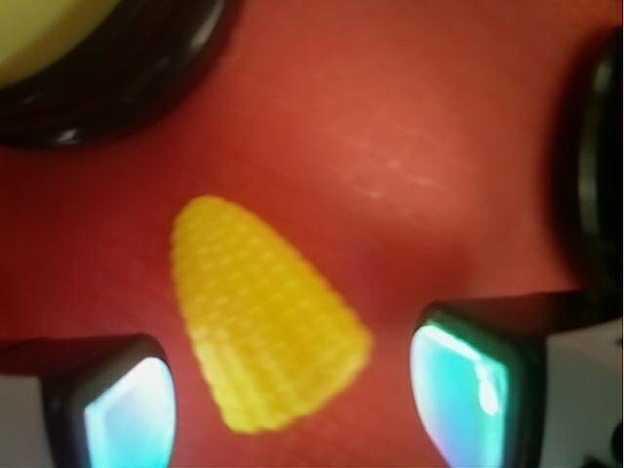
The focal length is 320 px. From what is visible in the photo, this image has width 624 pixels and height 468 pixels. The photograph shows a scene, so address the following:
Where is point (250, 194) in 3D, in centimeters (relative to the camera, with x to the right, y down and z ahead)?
(-1.1, -1.0, 7.6)

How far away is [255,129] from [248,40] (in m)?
0.019

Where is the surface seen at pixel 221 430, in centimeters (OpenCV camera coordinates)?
(-2.1, 5.4, 8.8)

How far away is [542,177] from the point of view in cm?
7.4

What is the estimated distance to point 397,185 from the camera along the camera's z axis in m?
0.076

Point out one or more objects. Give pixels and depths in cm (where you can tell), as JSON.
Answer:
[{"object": "yellow button", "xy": [35, 23]}, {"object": "small yellow toy corn", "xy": [262, 317], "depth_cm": 6.8}]

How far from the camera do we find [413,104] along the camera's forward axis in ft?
0.237

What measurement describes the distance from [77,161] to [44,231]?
0.020 metres

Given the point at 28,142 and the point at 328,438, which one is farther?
the point at 328,438

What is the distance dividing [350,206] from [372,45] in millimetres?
36

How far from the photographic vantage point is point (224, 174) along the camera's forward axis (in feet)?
0.245

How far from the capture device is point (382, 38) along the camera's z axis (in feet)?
0.227

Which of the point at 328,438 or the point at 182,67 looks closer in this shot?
the point at 182,67

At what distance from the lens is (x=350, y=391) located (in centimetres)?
8.6

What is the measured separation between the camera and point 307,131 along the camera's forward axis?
7.3cm

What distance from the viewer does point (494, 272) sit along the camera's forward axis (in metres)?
0.080

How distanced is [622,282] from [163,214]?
0.349 ft
